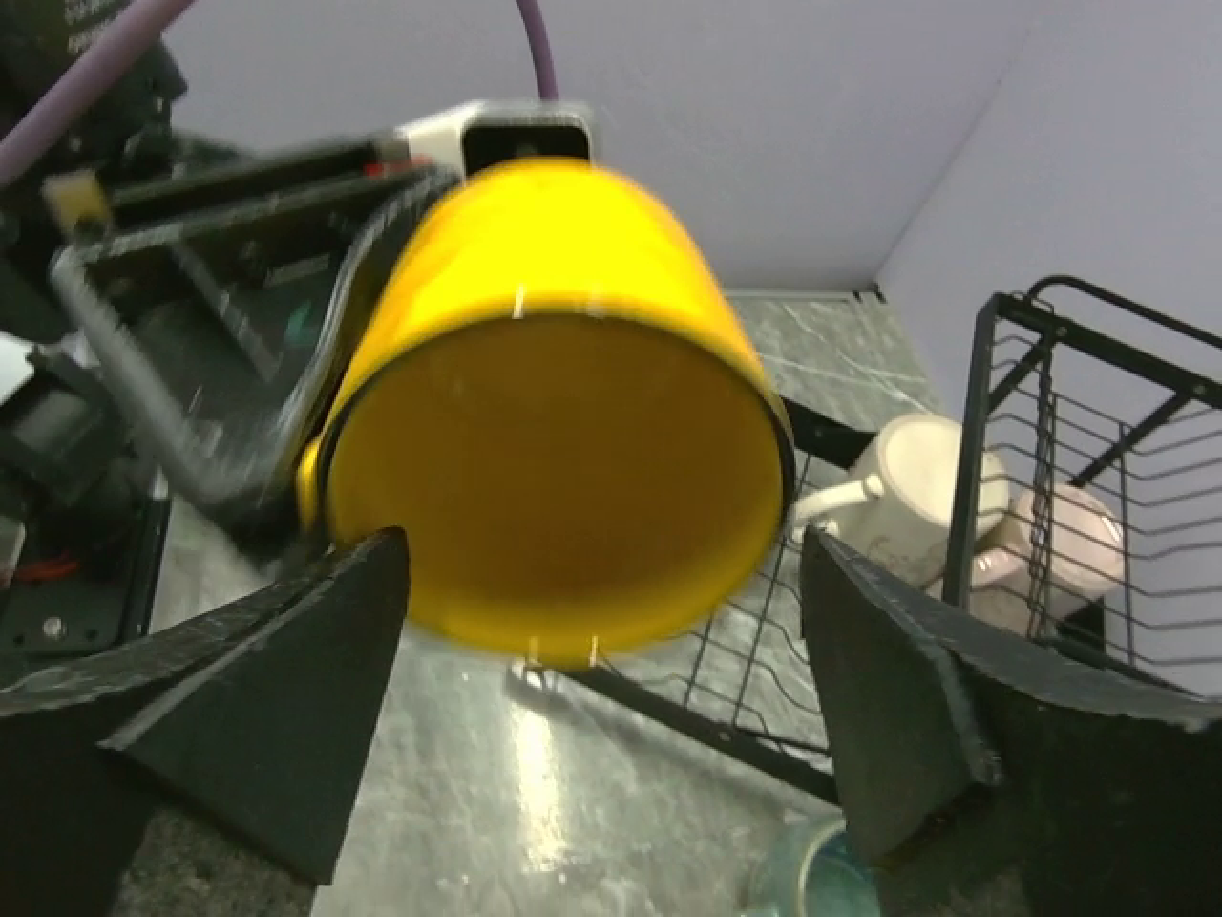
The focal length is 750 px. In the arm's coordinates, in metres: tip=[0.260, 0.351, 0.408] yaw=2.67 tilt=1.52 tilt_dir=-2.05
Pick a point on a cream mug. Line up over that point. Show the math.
Cream mug: pixel (917, 480)
Where the gripper would land: (582, 594)
Offset right in the image ~ 0.264 m
Offset up in the image ~ 0.227 m
Image right, in the arm's axes = (cos(yaw), sin(yaw)) = (cos(2.67), sin(2.67)) = (-0.891, 0.454)
Image up, in the arm's axes = (-sin(yaw), cos(yaw)) = (-0.454, -0.891)
Move = offset right * image right + offset up * image up = 0.264 * (-0.891, 0.454) + 0.227 * (-0.454, -0.891) = (-0.338, -0.082) m
Goal = tip + move = (0.260, 0.351) + (-0.338, -0.082) = (-0.078, 0.269) m
Distance to move = sqrt((-0.338)**2 + (-0.082)**2) = 0.348 m
Lined up before the move (within 0.02 m)? 0.348 >= 0.02, so no
